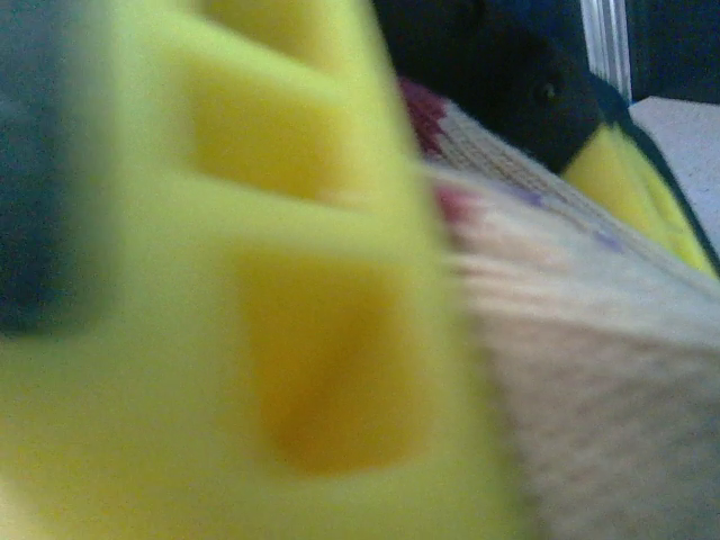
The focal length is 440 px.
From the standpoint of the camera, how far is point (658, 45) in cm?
61.1

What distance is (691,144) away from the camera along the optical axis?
508 millimetres

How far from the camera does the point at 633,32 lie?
644mm

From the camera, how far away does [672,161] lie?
496mm

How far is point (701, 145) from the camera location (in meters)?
0.498

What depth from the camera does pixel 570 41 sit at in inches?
26.89

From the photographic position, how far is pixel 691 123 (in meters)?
0.551

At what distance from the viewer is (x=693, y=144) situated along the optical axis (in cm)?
50.6

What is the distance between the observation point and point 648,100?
655mm
